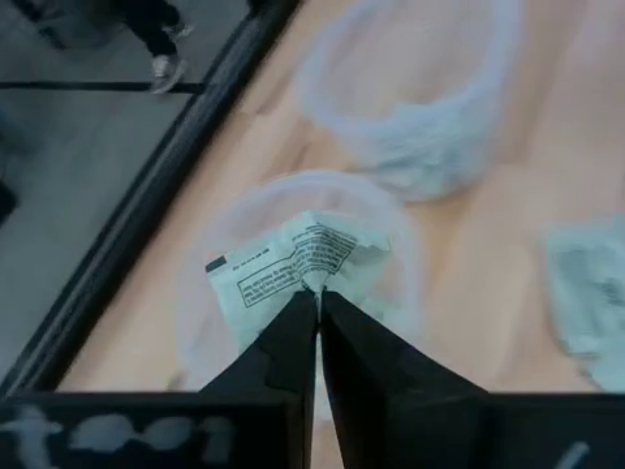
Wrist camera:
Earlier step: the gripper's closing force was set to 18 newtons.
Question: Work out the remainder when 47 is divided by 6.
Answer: The remainder is 5, because 6 times 7 is 42 and 47 minus 42 is 5.

Question: Check which of point 113,314 and point 581,89 is farther from the camera.
Answer: Point 113,314, it's more distant.

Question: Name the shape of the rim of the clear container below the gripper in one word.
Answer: Round

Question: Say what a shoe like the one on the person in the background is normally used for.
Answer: A shoe is normally worn to protect and support the foot while walking.

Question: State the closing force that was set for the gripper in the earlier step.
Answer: The gripper's closing force was set to 18 newtons.

Question: What's the camera depth reading for point 90,360?
Answer: About 302 millimeters from the camera.

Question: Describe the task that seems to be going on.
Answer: The gripper seems to be moving small pale green packets into or out of clear round containers.

Question: In this image, is the small crinkly green-and-white packet near 301,261 over 200 millimeters away from the camera? (yes/no)
Answer: No.

Question: Would you say point 113,28 sits under 1000 millimeters away from the camera? (yes/no)
Answer: No.

